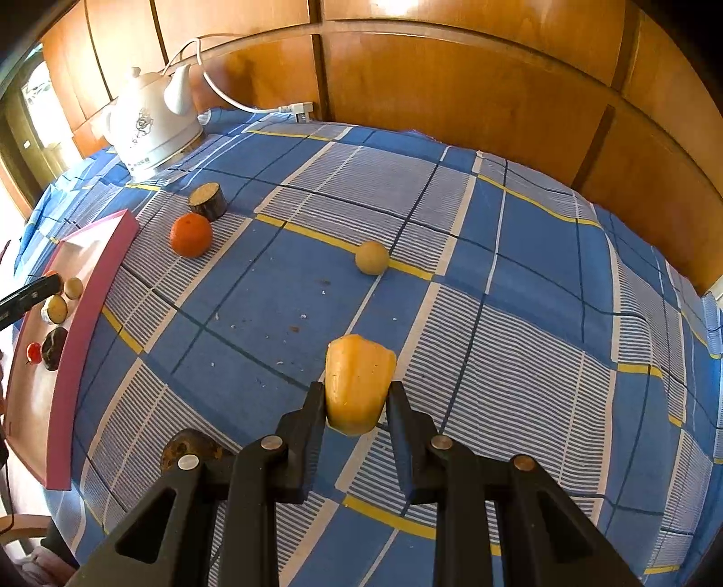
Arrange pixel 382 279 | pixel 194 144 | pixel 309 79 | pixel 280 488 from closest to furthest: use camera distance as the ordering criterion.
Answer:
pixel 280 488, pixel 382 279, pixel 309 79, pixel 194 144

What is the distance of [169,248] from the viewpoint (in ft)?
0.722

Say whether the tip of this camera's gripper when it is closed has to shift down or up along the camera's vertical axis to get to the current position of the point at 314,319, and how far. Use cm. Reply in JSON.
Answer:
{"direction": "up", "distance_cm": 3.4}

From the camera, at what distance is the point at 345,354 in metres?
0.111

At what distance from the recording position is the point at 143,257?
215mm

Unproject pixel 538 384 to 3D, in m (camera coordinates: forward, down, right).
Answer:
(0.152, 0.045, 0.122)

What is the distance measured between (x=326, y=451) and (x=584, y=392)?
18.5cm

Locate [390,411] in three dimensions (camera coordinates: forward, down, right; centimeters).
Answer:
(10.1, 3.6, 1.3)

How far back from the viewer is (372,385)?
0.106 meters

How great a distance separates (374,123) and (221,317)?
1.121 ft

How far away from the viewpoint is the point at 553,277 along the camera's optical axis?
191 millimetres

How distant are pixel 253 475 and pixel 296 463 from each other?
0.013 m

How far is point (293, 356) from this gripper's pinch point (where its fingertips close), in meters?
0.058

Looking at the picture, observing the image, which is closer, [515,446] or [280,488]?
[280,488]

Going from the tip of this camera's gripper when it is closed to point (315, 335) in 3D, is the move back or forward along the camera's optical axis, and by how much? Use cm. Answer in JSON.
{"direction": "forward", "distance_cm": 4.7}

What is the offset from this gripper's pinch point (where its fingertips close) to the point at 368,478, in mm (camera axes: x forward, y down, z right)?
(3, 52, 6)

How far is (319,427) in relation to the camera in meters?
0.094

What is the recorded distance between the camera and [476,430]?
0.467 ft

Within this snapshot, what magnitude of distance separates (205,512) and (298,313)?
0.142 metres

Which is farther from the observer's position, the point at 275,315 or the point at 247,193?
the point at 247,193

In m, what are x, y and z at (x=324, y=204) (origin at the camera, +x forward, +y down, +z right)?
(0.235, -0.100, -0.028)

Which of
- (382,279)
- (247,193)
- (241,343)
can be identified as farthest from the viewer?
(247,193)

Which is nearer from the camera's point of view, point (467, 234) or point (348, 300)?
point (348, 300)

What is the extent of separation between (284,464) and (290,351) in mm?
106

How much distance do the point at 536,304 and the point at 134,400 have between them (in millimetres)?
310

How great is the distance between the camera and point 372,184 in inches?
9.73

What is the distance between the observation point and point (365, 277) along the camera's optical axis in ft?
0.646
